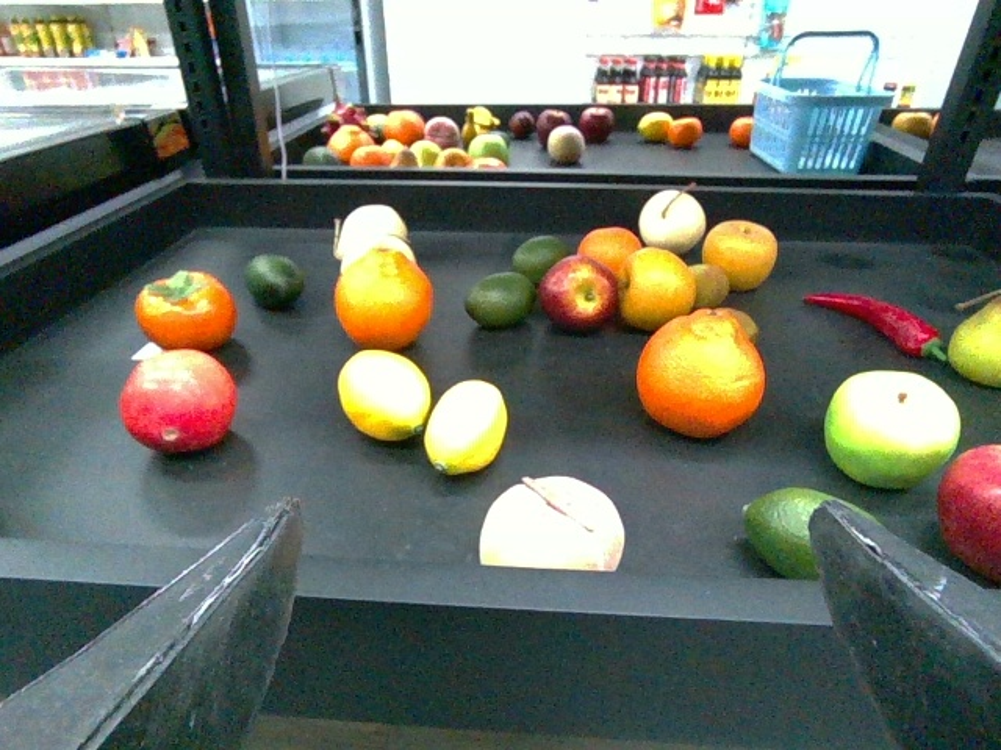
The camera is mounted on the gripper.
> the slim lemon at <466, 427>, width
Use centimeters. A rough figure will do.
6 cm
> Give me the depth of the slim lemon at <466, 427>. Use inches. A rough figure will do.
18 in
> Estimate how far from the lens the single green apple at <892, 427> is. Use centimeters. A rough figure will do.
42 cm
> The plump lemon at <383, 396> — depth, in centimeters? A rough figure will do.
48 cm
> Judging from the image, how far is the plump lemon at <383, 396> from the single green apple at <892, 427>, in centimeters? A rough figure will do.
36 cm
